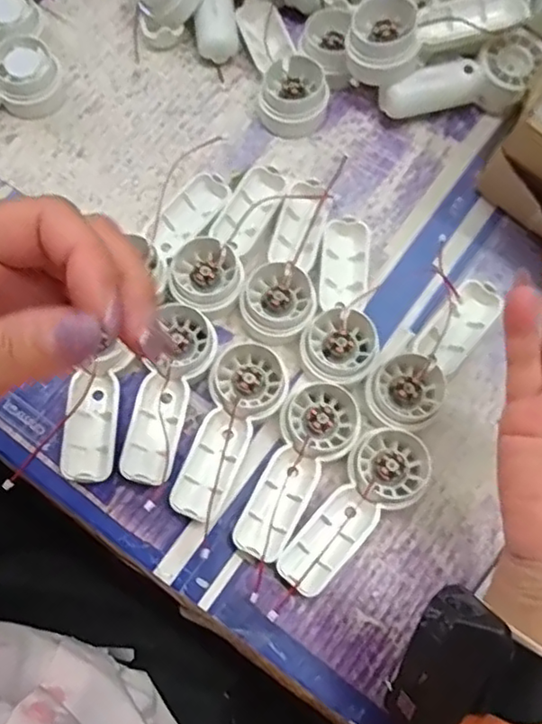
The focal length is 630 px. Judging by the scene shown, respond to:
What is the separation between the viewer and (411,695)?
0.272 metres

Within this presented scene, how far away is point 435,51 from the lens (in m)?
0.451

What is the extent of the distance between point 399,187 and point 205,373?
0.191 m

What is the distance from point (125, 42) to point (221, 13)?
0.073 m

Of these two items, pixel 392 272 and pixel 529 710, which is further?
pixel 392 272

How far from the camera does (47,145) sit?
1.497 feet

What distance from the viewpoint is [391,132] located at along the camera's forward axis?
1.541 ft

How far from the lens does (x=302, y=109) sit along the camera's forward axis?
0.453 m

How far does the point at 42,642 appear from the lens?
0.353 meters

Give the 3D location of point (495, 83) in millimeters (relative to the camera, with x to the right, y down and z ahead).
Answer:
(148, -183, 459)

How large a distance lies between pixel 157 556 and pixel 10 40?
36.4 centimetres

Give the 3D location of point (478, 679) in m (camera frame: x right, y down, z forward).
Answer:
(0.089, 0.137, 0.265)

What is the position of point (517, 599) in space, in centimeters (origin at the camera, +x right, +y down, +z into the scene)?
(10.9, 10.7, 27.9)

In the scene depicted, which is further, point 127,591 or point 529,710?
point 127,591

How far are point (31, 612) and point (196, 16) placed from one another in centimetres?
43.2

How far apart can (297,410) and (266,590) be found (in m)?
0.107

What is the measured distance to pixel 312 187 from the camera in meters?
0.437

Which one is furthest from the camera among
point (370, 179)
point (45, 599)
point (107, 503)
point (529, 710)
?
point (370, 179)

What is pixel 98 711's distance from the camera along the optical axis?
0.330 metres

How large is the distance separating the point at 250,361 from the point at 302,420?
50mm

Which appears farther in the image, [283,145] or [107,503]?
[283,145]

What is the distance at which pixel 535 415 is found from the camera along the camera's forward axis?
11.62 inches

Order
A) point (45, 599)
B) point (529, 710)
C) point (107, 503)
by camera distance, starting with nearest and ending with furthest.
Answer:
point (529, 710), point (107, 503), point (45, 599)
